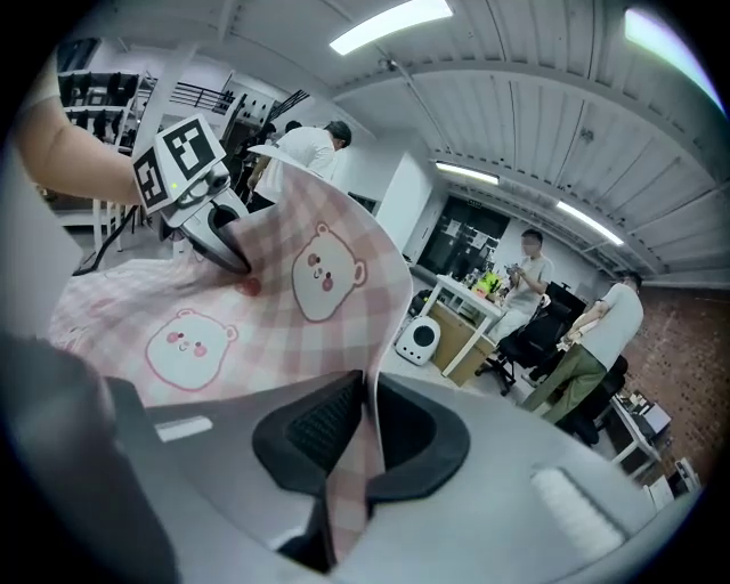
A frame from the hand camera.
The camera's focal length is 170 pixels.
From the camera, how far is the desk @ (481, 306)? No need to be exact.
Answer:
47 in.
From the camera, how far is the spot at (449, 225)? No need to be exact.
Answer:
166 in.
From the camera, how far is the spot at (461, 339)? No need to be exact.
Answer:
54 in.
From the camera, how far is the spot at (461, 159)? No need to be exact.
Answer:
97 in.
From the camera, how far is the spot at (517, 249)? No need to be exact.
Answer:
126 in.
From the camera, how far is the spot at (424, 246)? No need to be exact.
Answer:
186 in.
